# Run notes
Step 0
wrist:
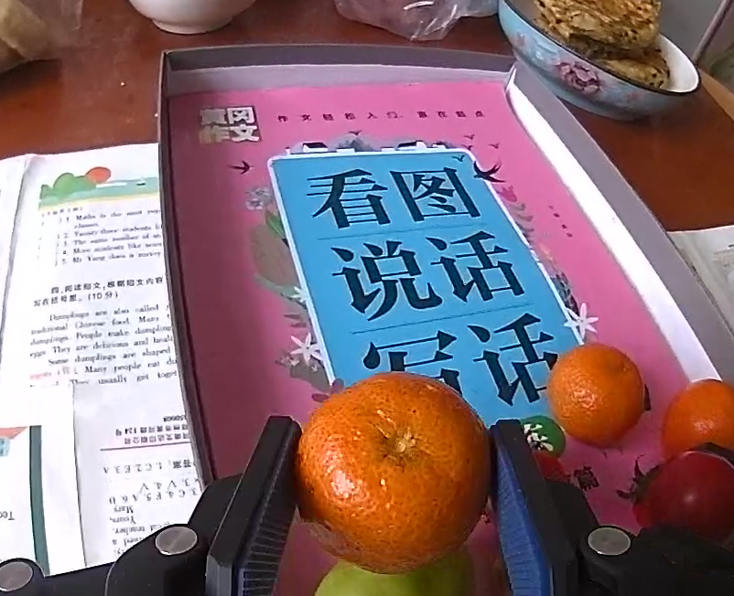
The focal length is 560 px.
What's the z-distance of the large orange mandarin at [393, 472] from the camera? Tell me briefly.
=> Roughly 9.7 cm from the viewpoint.
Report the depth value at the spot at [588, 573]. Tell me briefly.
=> I'd estimate 7.3 cm.
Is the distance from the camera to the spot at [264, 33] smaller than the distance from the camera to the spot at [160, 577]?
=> no
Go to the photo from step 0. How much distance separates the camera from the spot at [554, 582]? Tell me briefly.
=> Maybe 7.1 cm.
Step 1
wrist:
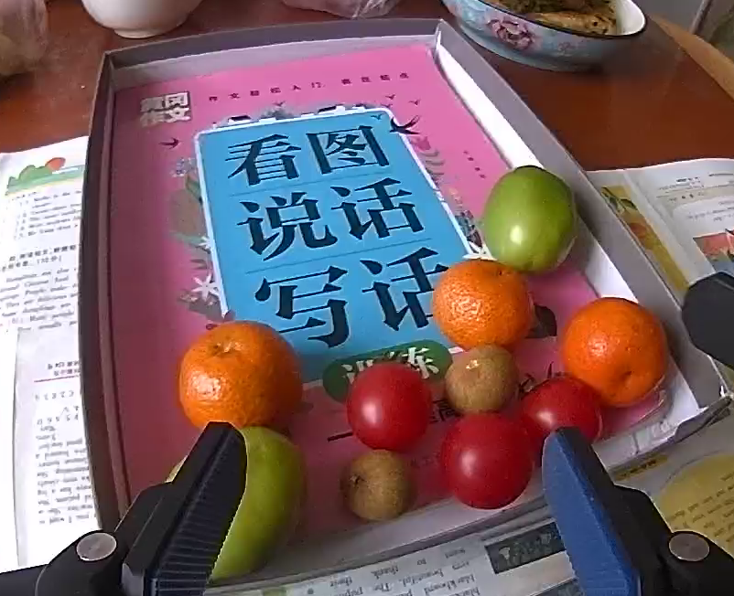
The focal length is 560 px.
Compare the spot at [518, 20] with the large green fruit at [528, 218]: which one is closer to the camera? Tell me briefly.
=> Going with the large green fruit at [528, 218].
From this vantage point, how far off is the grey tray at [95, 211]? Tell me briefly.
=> The grey tray at [95, 211] sits about 23.0 cm away.
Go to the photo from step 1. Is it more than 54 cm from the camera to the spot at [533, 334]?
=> no
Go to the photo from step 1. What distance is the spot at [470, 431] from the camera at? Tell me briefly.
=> Roughly 17.4 cm.
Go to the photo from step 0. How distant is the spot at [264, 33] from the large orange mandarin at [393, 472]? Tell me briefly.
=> 35.9 cm or so.
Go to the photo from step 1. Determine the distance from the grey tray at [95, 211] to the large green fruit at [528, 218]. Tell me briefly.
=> Roughly 18.9 cm.
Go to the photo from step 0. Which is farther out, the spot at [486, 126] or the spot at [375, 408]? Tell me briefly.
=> It would be the spot at [486, 126].
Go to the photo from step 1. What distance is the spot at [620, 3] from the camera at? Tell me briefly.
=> That's 41.9 cm.
